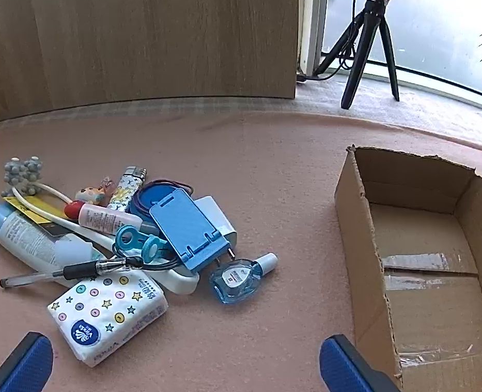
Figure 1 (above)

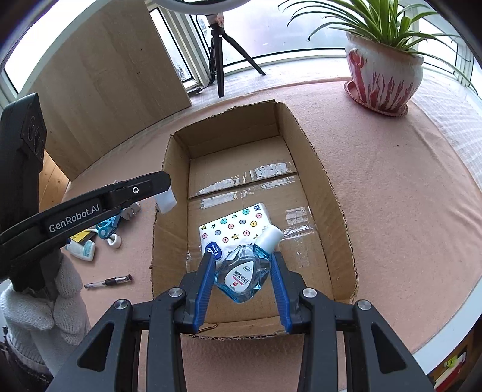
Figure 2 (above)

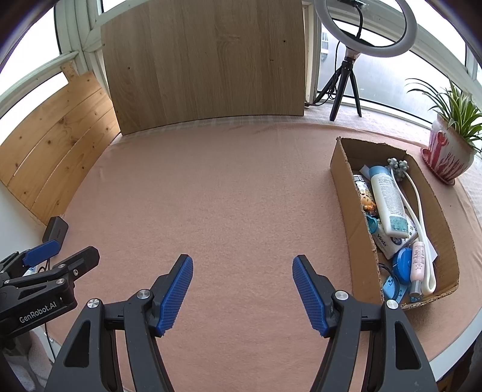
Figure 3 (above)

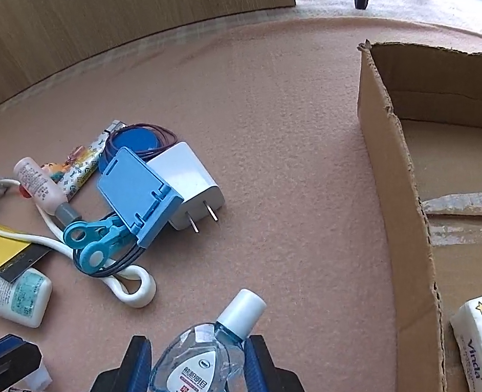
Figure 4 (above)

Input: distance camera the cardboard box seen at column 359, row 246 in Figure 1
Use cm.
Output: about 22.5 centimeters
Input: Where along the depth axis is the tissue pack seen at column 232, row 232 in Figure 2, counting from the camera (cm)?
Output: about 18.0 centimeters
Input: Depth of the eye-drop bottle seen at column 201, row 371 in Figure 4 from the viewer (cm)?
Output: about 9.6 centimeters
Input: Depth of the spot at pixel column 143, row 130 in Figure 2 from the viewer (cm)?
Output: about 42.5 centimeters
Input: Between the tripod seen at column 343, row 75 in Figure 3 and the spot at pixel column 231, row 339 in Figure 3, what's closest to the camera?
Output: the spot at pixel column 231, row 339 in Figure 3
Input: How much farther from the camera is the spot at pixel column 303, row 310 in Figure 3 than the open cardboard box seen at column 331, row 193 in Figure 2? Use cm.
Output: 3.3 centimeters
